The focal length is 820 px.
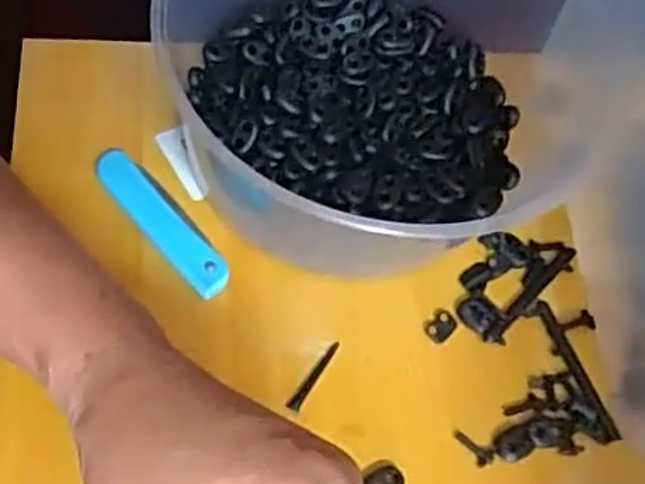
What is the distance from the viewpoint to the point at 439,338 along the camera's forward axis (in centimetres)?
44.5

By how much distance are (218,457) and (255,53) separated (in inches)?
11.61

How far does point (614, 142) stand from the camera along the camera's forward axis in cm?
53.5

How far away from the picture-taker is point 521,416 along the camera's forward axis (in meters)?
0.434

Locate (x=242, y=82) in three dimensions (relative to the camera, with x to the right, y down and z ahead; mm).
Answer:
(-48, -92, 466)

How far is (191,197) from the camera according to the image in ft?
1.471

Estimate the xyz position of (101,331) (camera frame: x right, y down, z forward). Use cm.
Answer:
(-7.6, 3.0, 26.8)

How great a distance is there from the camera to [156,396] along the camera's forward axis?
0.254 meters

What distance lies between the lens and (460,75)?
508mm

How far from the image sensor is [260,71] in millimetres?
477

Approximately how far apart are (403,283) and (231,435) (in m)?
0.222

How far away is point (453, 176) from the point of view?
472mm

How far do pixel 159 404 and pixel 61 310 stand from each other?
0.166ft

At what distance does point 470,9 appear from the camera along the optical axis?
52.4 centimetres

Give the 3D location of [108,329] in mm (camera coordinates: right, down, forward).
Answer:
(-74, 30, 271)
